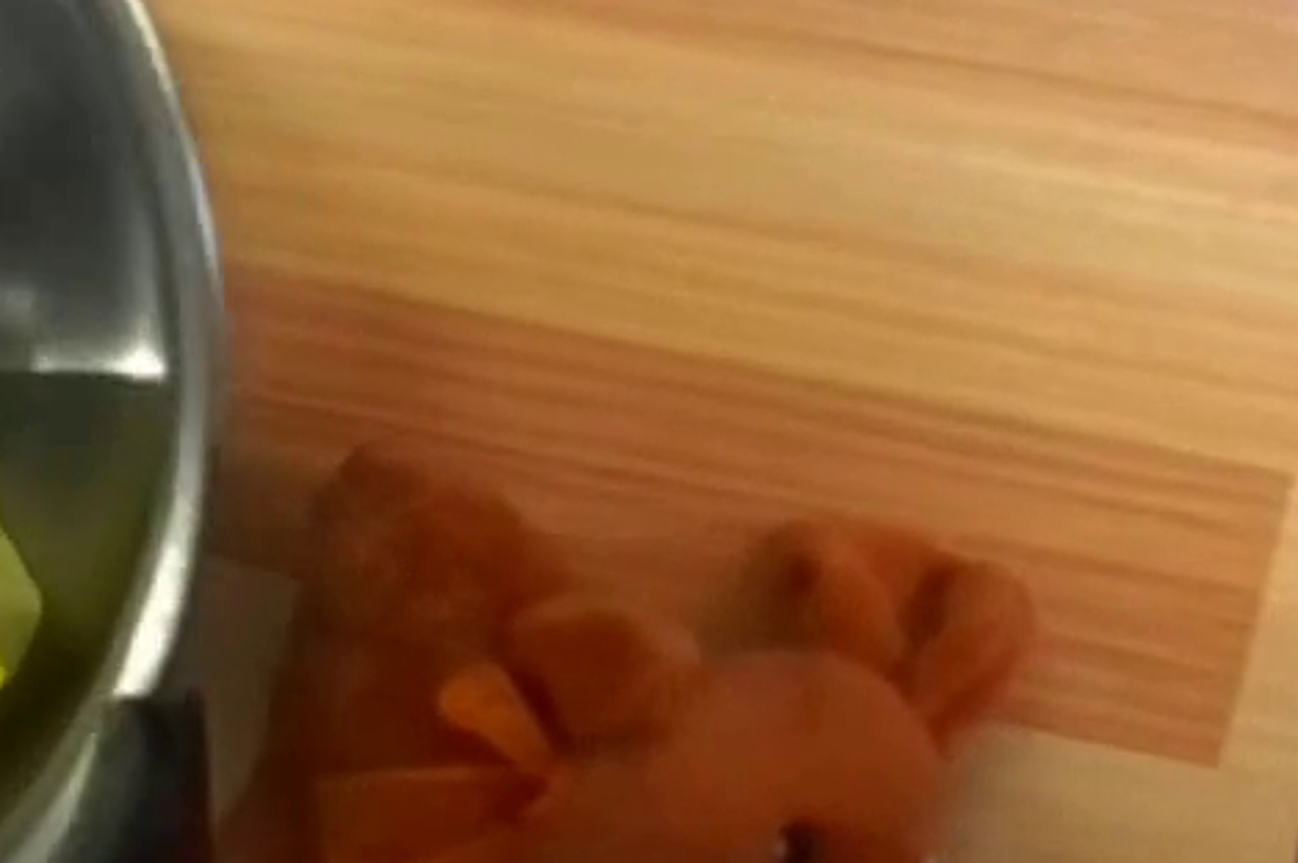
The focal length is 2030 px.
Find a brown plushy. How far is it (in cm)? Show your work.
Location: (588, 828)
Edges: (274, 697), (930, 854)
Size in the image = sqrt((930 - 274)^2 + (854 - 697)^2) = 675 px
Actual size ≈ 7.1 cm
Depth = focal length * actual size / size in the image = 2030 * 7.1 / 675 = 21.4 cm
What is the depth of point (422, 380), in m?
0.223
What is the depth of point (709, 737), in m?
0.197
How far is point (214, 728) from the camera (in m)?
0.230
